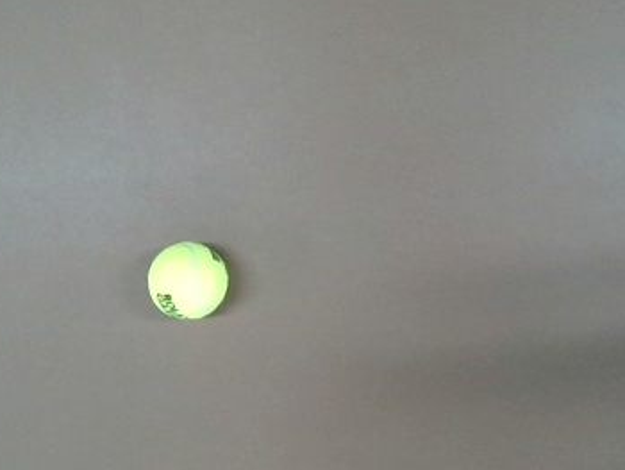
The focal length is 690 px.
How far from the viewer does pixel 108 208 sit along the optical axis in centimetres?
64.0

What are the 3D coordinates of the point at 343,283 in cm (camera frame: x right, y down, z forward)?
(2.9, 4.5, 64.2)

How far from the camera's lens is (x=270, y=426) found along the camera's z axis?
64.7cm

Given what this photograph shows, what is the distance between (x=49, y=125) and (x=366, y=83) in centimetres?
29.1

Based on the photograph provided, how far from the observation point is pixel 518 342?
64.4cm

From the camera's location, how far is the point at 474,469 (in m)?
0.649

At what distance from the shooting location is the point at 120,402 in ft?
2.122

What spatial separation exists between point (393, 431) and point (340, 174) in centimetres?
24.8

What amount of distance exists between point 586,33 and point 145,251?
44.9 centimetres

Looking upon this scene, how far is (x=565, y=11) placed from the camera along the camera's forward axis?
2.075 ft

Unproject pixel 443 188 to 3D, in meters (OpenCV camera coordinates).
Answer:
(0.121, -0.042, 0.639)

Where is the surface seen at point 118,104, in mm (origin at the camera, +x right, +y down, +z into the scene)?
(-175, -117, 636)

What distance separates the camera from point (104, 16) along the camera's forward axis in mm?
633

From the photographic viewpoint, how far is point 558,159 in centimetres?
63.8

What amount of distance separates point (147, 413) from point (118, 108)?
284 mm

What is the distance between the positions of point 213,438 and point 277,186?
0.805ft

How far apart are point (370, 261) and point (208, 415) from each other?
0.211 metres

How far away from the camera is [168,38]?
634 mm
